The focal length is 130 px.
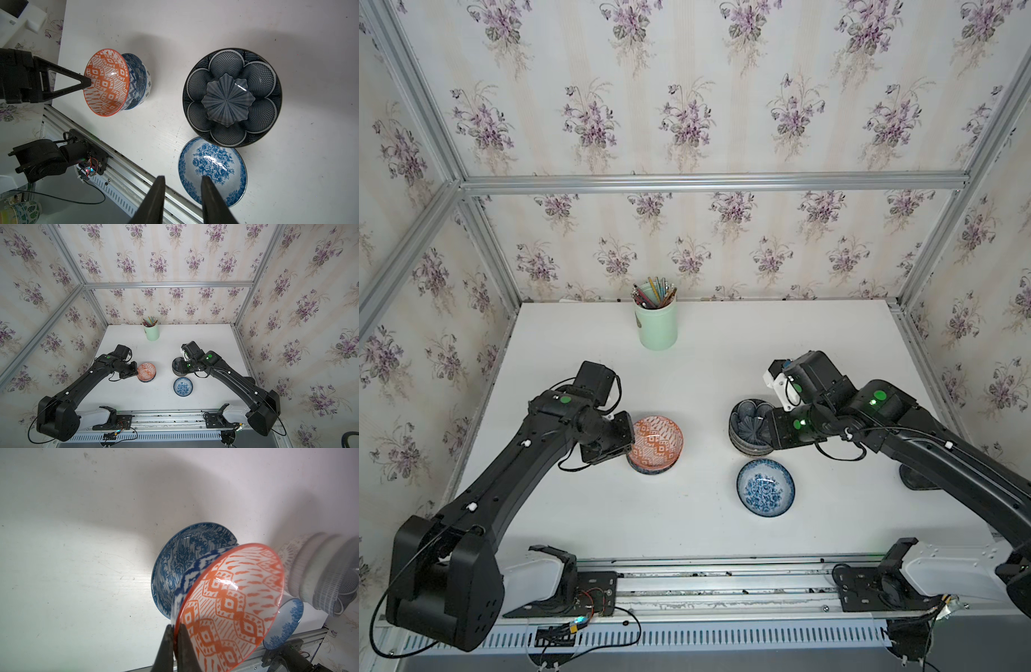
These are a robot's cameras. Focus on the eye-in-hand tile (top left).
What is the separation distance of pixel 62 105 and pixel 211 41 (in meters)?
0.55

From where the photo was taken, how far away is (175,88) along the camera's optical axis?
291 mm

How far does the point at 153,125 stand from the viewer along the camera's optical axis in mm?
319

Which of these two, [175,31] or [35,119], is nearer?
[175,31]

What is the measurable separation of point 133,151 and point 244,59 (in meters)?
0.32

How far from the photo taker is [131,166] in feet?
1.15

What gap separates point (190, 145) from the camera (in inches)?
9.23

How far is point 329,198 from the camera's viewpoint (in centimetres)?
20.1

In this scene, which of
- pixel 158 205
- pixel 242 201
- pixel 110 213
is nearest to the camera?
pixel 158 205

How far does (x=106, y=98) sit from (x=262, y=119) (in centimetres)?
28.2

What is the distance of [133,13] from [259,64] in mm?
338

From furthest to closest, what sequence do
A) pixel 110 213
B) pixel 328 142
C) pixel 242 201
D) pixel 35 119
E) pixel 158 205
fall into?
pixel 35 119, pixel 110 213, pixel 242 201, pixel 328 142, pixel 158 205

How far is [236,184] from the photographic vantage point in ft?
0.71

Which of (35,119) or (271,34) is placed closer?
(271,34)

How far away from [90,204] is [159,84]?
0.44 meters

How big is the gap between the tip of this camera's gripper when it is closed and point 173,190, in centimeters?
24.9

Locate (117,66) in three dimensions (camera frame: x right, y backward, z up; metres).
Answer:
(-0.132, -0.264, 0.088)

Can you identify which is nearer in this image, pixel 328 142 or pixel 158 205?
pixel 158 205

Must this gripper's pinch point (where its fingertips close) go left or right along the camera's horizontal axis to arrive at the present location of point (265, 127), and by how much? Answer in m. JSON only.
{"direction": "right", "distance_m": 0.097}

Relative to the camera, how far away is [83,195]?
1.421ft

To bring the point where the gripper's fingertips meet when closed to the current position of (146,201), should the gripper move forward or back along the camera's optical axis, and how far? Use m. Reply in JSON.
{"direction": "back", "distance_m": 0.026}

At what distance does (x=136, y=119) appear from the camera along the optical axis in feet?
1.11

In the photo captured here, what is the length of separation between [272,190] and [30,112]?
31.16 inches

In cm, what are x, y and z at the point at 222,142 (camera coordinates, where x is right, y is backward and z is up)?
(5.3, -15.9, -3.7)

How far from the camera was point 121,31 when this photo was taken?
0.35 metres

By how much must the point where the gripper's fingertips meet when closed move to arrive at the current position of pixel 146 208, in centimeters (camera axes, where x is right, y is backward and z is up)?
(-1.8, 3.0, 0.4)

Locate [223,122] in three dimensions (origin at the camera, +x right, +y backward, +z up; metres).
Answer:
(0.067, -0.192, -0.015)
